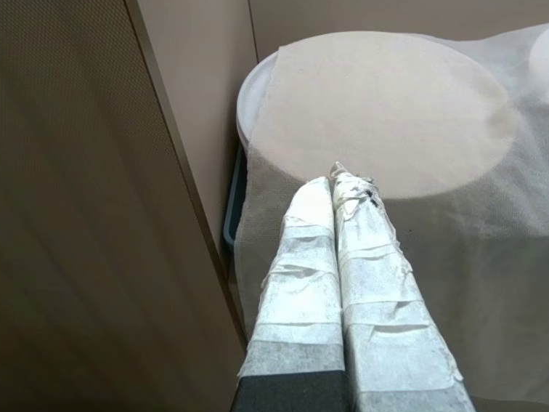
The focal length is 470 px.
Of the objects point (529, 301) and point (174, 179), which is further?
point (529, 301)

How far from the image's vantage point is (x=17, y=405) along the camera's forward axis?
1.883ft

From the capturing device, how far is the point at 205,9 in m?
0.346

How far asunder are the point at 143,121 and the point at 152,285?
0.160m

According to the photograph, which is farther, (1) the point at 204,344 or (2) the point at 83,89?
(1) the point at 204,344

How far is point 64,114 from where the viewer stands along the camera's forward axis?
0.261m

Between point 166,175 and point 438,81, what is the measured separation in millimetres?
271

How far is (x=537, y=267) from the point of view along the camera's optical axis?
351mm

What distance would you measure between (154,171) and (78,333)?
230mm

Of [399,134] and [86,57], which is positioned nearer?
[86,57]

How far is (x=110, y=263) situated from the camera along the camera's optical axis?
0.357 meters

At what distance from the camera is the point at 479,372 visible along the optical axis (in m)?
0.453

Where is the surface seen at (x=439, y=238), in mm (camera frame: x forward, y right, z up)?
(340, 122, -24)

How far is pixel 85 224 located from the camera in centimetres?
32.6

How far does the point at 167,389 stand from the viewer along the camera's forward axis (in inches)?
20.42

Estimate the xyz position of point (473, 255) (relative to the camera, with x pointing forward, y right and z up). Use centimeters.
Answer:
(34.5, 15.0, -3.8)

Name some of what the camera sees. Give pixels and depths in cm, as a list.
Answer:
- white cloth (517, 256): 34.6 cm

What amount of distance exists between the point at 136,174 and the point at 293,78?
19.7 cm
